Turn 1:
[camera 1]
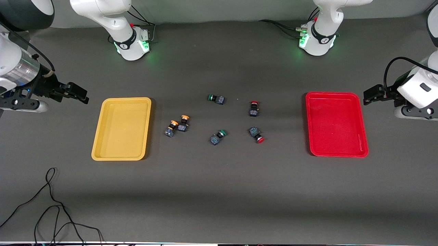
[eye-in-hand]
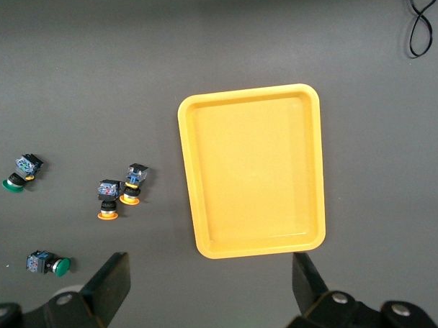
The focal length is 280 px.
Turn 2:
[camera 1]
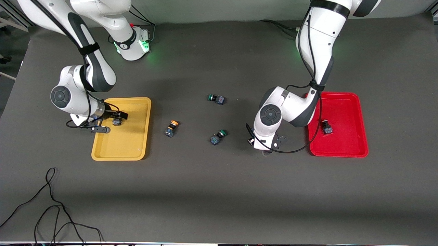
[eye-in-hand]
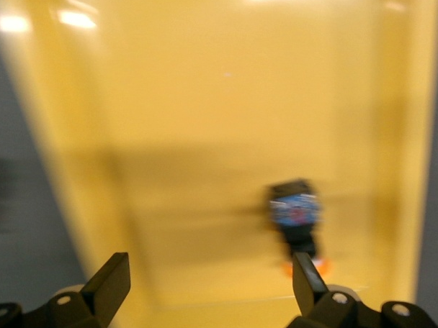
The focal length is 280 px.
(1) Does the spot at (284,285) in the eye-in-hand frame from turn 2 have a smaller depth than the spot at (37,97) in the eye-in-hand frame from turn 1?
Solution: Yes
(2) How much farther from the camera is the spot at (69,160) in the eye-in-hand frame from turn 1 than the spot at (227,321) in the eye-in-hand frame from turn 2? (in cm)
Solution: 32.3 cm
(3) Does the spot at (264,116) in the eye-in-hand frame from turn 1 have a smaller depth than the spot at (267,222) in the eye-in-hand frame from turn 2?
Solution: No
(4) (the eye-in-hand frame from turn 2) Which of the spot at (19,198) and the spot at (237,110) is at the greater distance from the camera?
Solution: The spot at (19,198)
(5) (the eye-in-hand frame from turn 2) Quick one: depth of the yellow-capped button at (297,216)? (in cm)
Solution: 20.9 cm
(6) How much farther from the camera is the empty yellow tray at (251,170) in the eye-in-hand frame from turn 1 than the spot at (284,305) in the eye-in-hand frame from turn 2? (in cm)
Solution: 30.3 cm
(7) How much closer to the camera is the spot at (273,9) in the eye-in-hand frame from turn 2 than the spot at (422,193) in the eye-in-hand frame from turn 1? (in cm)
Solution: 37.2 cm
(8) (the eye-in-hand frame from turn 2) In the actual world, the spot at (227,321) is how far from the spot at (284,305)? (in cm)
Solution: 5.7 cm
